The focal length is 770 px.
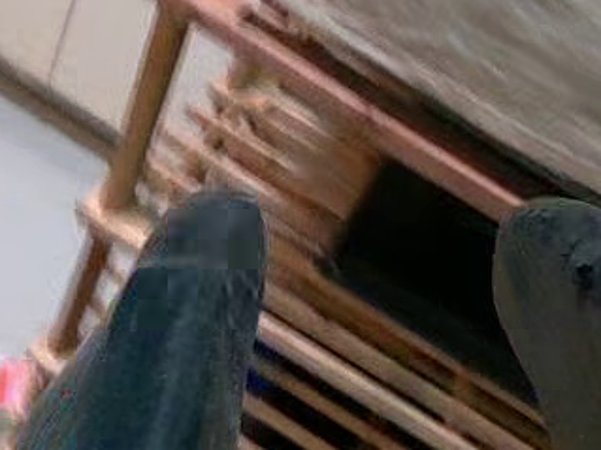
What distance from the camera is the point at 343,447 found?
0.68 m

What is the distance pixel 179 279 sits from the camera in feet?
0.23

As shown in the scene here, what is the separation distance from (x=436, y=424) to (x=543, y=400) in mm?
471

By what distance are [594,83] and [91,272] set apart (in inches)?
16.97

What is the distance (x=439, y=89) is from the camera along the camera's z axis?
1.259 feet

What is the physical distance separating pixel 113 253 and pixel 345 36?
33.0cm

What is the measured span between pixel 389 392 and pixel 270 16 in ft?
0.93

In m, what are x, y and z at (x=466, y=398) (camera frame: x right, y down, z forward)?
(0.120, 0.126, 0.556)

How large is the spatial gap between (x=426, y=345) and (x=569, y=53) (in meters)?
0.27

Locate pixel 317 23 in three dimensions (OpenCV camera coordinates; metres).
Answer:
(0.009, -0.106, 0.394)

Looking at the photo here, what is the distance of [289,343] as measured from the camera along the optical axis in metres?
0.56

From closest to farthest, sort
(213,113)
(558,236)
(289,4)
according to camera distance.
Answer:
(558,236) → (289,4) → (213,113)

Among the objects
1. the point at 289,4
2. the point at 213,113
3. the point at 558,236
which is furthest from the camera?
the point at 213,113

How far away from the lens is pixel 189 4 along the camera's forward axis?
0.42m

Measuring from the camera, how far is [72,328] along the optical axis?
670 mm

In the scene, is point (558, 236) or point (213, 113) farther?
point (213, 113)

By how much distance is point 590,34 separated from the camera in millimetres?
344

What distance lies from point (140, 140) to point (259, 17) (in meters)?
0.15

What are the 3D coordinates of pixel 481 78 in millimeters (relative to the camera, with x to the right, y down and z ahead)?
(91, -73, 373)

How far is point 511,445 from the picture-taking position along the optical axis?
1.748 feet

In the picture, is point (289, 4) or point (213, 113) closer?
point (289, 4)

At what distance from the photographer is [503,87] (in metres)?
0.37
